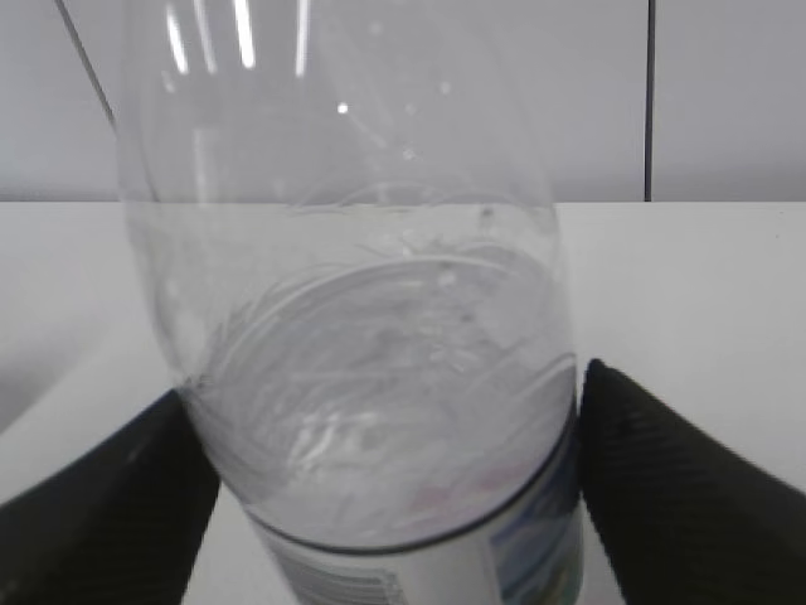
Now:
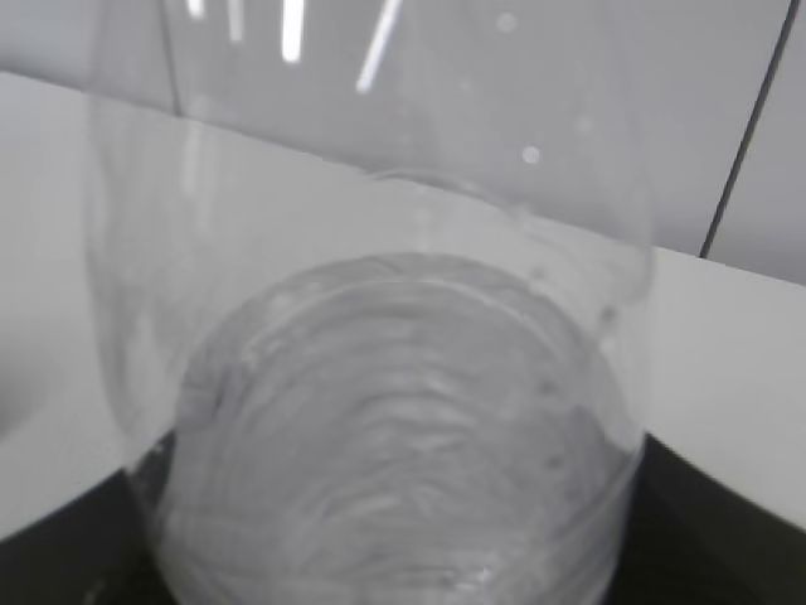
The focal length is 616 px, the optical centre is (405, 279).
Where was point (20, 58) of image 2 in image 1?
[6, 187]
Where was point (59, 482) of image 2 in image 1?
hidden
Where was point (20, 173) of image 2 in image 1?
[29, 284]
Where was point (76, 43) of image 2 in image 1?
[53, 160]
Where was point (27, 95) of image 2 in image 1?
[19, 217]
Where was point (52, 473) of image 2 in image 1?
hidden
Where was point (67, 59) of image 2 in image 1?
[48, 176]
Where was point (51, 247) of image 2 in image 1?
[71, 338]
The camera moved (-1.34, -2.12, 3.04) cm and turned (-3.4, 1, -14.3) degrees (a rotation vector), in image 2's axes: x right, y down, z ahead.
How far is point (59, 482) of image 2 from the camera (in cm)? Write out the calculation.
Same point in image 1: hidden, so can't triangulate
Estimated depth ~ 22.6 cm
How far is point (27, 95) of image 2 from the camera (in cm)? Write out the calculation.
Same point in image 1: (19, 217)
Lens distortion: small
With the camera's turn undone = (19, 217) rotated by (3.4, -1, 14.3) degrees = (32, 82)
Shift in y = 82 - 95 = -13 px
Pixels from centre = 82 - 279 = -197 px
Depth = (focal length * move down - pixels from centre * move ahead) / shift = (616 * (-2.12) - (-197) * 3.04) / (-13) = (-1305.92 - (-598.88)) / (-13) = -707.04 / (-13) = 54.4 cm
